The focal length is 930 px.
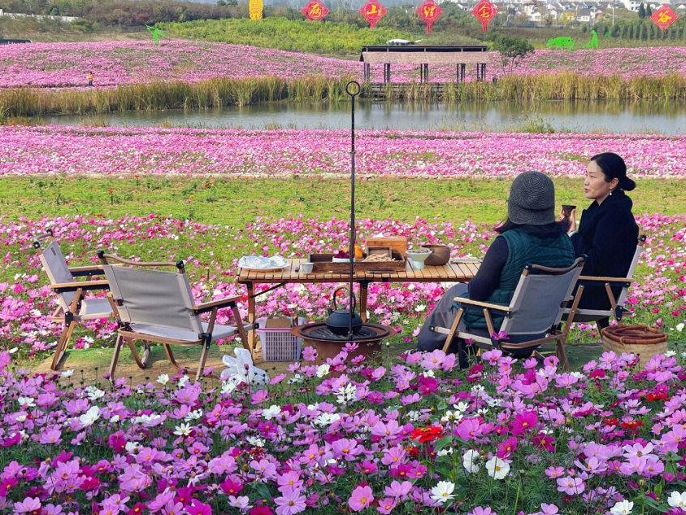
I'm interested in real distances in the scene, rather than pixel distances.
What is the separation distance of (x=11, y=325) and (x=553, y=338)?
4.10 meters

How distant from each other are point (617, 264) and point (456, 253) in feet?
10.1

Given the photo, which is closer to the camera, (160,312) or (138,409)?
(138,409)

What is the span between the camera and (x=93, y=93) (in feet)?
100

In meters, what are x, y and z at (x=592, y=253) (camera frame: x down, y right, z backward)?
(-0.03, 1.63, -6.04)

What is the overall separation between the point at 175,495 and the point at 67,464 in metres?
0.42

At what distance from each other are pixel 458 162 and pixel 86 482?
13324mm

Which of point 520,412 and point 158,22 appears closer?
point 520,412

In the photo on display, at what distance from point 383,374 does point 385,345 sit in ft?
5.98

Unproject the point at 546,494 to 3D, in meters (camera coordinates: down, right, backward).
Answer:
(0.84, 0.73, -3.33)

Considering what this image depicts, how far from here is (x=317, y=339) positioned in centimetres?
554

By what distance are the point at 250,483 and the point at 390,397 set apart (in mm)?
1026

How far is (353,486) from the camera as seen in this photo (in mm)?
3407

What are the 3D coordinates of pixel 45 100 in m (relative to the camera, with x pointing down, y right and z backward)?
(-4.82, -9.12, -28.88)

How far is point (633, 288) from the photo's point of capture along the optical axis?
25.5 ft

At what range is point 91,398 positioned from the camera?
13.2 feet

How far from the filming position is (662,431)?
3904 millimetres

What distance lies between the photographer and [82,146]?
17.8 metres

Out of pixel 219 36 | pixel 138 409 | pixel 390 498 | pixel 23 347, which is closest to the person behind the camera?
pixel 390 498

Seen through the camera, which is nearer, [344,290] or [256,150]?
[344,290]

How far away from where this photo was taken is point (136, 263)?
19.3 feet

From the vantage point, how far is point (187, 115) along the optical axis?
29.6m

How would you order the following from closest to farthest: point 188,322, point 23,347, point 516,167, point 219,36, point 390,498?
point 390,498, point 188,322, point 23,347, point 516,167, point 219,36
